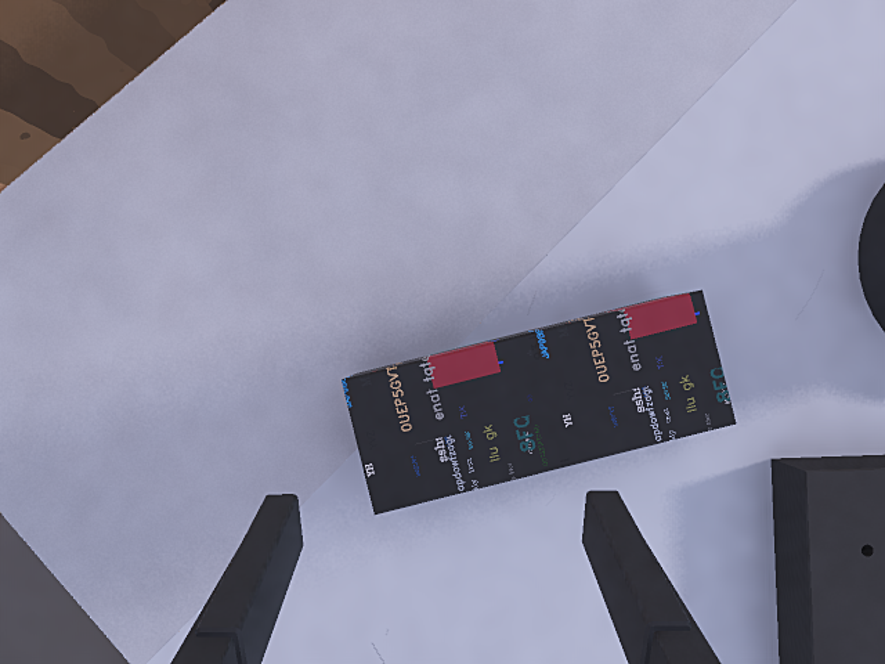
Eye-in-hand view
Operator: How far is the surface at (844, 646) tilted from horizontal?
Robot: 0°
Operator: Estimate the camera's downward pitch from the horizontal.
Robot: 89°
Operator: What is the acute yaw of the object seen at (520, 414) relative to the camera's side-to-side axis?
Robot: 14°
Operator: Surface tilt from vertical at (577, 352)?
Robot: 90°
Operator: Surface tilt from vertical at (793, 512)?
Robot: 0°
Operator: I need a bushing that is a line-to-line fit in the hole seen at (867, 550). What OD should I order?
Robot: 4 mm
